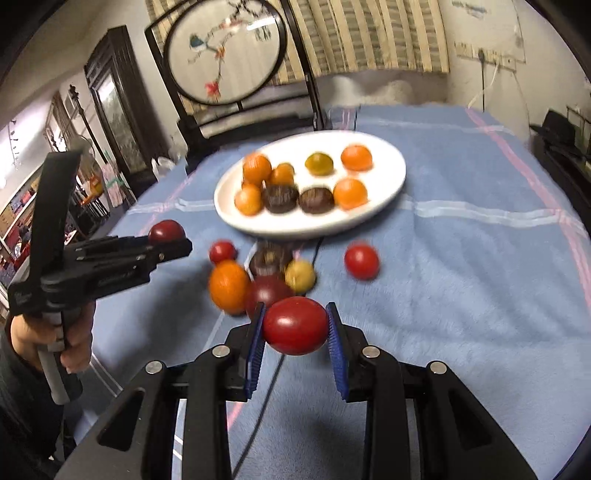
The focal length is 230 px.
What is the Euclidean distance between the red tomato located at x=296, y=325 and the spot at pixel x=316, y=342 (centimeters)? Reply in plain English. Straight-line distance, the red tomato located at x=296, y=325 to the spot at pixel x=316, y=342: 1.3 cm.
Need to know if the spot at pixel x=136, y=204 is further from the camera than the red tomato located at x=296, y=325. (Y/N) Y
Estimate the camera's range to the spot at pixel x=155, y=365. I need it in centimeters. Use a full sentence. The spot at pixel x=155, y=365 has a depth from the camera of 6.2 cm.
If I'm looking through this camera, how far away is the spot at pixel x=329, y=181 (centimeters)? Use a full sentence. The camera is separated from the spot at pixel x=329, y=181 by 30.0 cm.
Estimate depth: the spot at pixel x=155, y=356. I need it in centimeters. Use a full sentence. The estimated depth of the spot at pixel x=155, y=356 from the camera is 18.2 cm.
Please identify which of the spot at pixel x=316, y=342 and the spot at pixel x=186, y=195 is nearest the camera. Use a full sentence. Between the spot at pixel x=316, y=342 and the spot at pixel x=186, y=195, the one more in the foreground is the spot at pixel x=316, y=342.
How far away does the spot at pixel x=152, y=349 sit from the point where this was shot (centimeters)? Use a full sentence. The distance between the lens and the spot at pixel x=152, y=349 is 18.8 cm.
